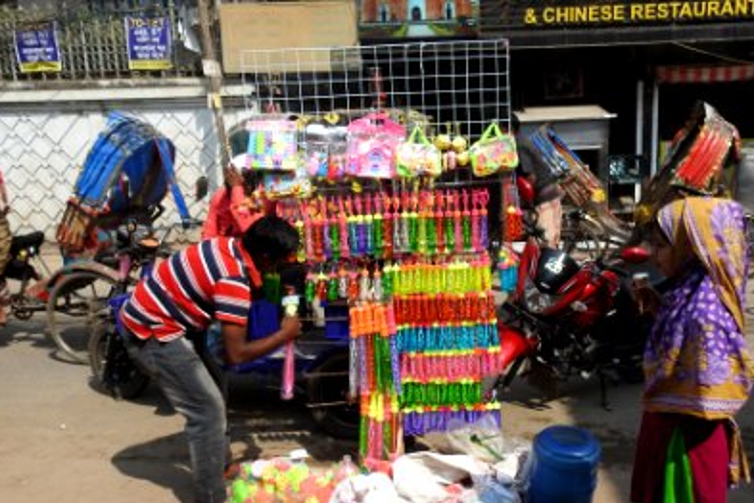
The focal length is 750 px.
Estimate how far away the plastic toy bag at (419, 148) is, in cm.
372.5
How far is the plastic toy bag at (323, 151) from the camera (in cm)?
385.9
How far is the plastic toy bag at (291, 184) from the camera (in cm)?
377.3
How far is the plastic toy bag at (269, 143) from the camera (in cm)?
375.4
